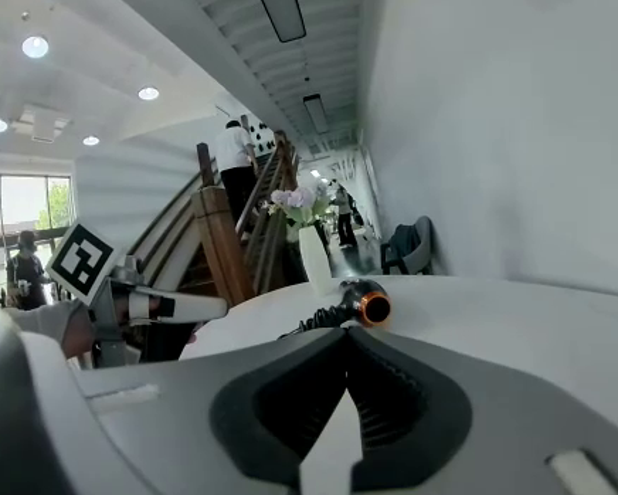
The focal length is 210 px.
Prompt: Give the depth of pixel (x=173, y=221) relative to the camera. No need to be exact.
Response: Close to 268cm.

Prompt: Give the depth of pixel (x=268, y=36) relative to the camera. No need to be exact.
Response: Close to 138cm.

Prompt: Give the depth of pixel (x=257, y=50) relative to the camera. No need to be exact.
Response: Close to 154cm.

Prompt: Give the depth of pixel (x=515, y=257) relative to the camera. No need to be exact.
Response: Close to 47cm.

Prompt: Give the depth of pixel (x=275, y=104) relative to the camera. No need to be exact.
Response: Close to 259cm.

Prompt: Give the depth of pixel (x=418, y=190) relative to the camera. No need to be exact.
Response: Close to 127cm.

